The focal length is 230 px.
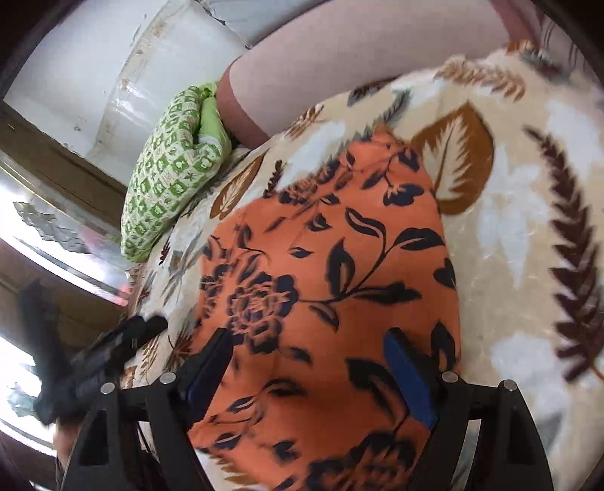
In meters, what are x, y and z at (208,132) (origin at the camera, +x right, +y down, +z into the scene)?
(-0.226, -0.312, 0.443)

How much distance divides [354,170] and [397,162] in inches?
1.46

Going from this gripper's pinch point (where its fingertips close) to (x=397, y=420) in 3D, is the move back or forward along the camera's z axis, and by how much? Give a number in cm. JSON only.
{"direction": "back", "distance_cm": 3.9}

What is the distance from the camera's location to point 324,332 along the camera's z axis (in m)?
0.132

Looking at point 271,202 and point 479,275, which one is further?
point 271,202

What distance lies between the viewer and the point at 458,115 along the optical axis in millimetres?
175

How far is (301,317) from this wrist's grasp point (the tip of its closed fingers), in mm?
18

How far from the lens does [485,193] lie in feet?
0.460

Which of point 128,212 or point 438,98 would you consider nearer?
point 438,98

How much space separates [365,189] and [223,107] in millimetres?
504

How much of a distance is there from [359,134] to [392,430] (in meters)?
0.307

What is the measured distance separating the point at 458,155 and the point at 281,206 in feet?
0.591

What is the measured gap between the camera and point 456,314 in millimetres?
101

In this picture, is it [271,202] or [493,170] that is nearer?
[493,170]

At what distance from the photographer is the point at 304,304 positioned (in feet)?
0.487

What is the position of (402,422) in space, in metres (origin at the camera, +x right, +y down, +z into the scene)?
(0.048, 0.077, 0.089)

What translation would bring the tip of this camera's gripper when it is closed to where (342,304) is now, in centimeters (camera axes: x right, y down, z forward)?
(2.0, -1.4, 0.4)

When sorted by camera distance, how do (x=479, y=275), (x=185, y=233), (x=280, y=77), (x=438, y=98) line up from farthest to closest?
(x=185, y=233) → (x=280, y=77) → (x=438, y=98) → (x=479, y=275)

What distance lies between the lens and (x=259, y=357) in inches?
5.95

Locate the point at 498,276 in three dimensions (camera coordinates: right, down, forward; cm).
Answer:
(13.0, 0.7, 11.7)

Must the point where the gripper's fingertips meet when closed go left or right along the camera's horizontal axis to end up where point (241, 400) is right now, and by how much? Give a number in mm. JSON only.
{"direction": "left", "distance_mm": 48}

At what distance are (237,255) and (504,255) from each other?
0.745 ft

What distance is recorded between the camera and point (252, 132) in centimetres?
46.8

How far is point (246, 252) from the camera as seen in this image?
0.212 metres

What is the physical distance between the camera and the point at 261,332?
160 mm

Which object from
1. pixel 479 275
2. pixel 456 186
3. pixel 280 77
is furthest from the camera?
pixel 280 77

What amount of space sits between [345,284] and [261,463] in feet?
0.433
